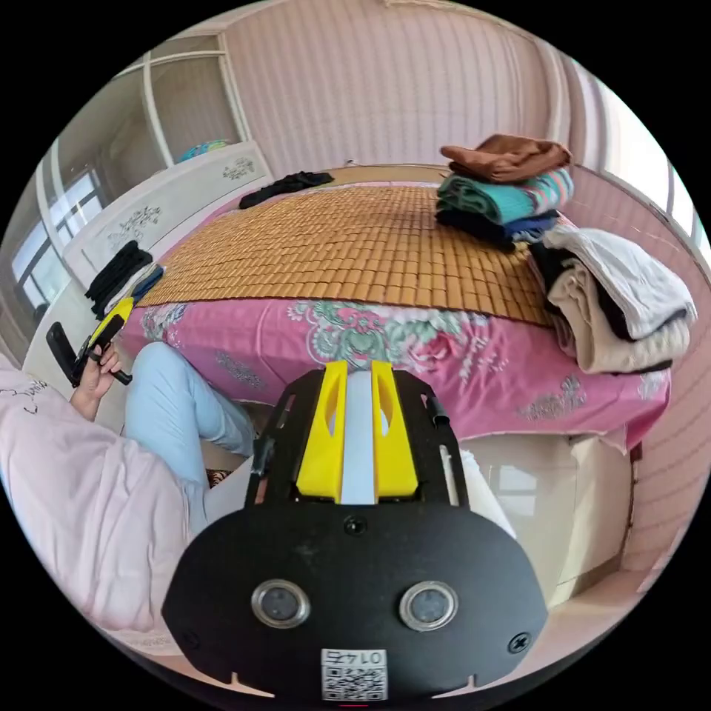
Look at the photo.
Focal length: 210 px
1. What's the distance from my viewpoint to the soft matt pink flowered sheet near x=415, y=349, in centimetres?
About 26.4 cm.
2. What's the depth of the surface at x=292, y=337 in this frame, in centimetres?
About 30.9 cm.
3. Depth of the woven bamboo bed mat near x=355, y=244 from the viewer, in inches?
It's roughly 15.8 in from the lens.
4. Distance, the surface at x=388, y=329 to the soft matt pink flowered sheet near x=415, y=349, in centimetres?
About 4.4 cm apart.
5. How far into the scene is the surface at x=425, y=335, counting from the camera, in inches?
I'd estimate 10.3 in.
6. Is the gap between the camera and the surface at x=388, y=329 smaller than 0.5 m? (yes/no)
yes
